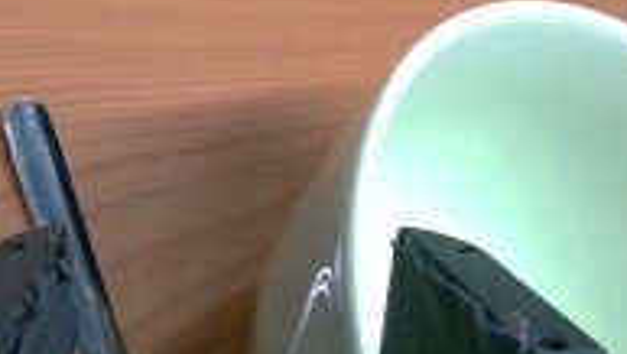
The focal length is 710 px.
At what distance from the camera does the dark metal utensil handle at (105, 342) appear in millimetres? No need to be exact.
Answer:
125 millimetres.
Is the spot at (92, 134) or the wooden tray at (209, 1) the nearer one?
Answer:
The spot at (92, 134).
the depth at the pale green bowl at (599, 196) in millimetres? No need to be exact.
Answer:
170 millimetres.
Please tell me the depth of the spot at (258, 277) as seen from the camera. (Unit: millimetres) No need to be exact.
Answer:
152 millimetres.
